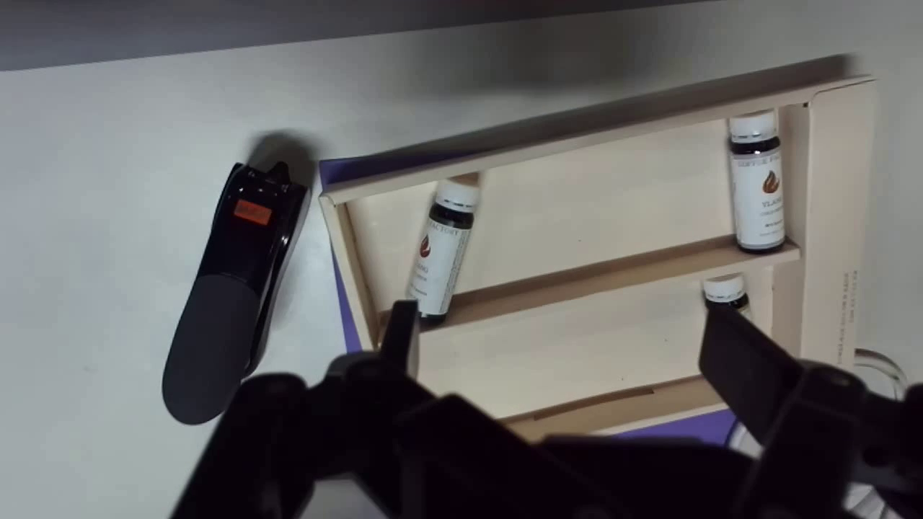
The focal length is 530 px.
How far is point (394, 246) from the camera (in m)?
0.294
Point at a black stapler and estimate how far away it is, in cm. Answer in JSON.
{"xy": [231, 295], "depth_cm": 23.5}
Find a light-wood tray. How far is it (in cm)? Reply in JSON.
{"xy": [598, 209], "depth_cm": 30.2}
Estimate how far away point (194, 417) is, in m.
0.251
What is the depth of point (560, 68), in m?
0.276
